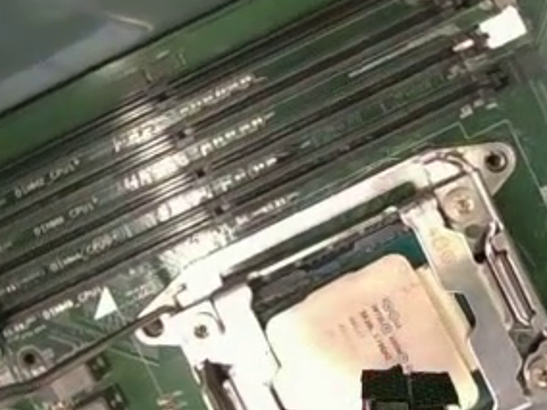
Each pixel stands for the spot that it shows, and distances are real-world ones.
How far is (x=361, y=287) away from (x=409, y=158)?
0.033 metres

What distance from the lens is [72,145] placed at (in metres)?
0.195

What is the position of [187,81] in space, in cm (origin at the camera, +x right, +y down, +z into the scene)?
(-2.1, -3.0, 18.9)

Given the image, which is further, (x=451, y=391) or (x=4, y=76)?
(x=4, y=76)

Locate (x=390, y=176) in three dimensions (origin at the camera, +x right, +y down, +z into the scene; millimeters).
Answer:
(29, -7, 187)

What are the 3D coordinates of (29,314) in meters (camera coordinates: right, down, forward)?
(-0.061, 0.027, 0.204)

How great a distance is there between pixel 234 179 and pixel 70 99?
0.045 meters

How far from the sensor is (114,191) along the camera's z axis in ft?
0.644

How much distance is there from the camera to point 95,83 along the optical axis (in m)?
0.192

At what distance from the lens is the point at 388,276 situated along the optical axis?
18.5 cm

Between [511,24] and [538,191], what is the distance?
4.6cm

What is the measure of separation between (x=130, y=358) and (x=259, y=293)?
39mm

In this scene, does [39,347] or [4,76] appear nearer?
[4,76]

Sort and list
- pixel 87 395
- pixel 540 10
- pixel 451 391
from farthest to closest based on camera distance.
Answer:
pixel 87 395
pixel 540 10
pixel 451 391

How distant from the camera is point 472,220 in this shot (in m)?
0.183

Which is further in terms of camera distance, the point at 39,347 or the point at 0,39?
the point at 39,347

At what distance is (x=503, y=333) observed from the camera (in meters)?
0.186

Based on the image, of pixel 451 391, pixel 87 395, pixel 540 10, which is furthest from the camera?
pixel 87 395

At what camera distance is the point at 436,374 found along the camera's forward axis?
0.508 ft

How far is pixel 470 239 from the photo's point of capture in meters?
0.184

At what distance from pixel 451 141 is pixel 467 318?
0.143 ft

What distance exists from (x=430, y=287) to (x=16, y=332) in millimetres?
105

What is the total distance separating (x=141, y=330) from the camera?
0.202m
